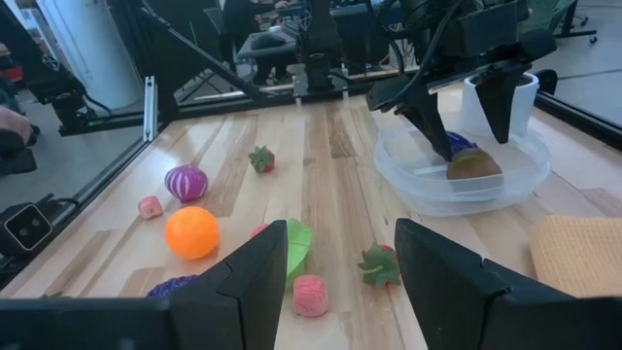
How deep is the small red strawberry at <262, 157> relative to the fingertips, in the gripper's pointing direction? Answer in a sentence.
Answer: Moving straight along its axis, the tool tip reaches the level of the small red strawberry at <262, 157> after 0.344 m.
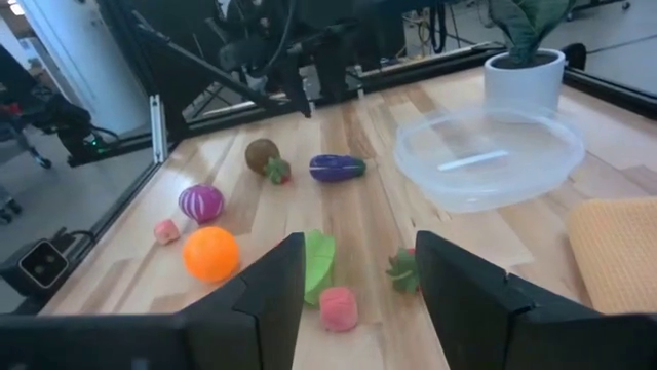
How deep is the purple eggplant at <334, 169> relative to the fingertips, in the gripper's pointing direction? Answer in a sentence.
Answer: Moving straight along its axis, the tool tip reaches the level of the purple eggplant at <334, 169> after 0.316 m.
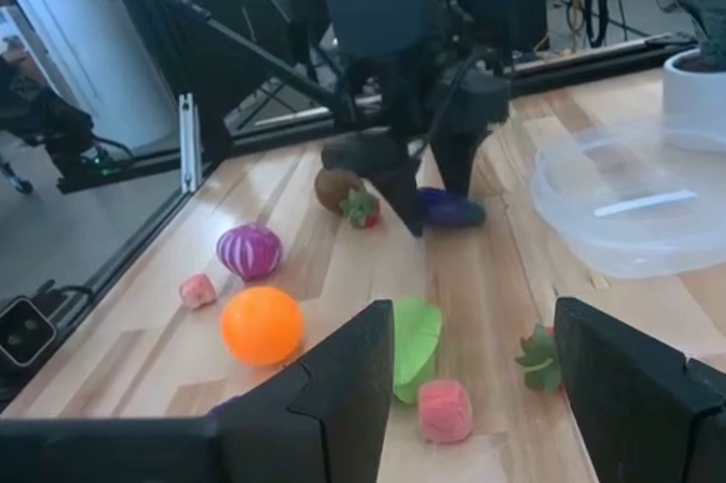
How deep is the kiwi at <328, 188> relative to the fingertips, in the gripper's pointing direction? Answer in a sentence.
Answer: Moving straight along its axis, the tool tip reaches the level of the kiwi at <328, 188> after 0.380 m.
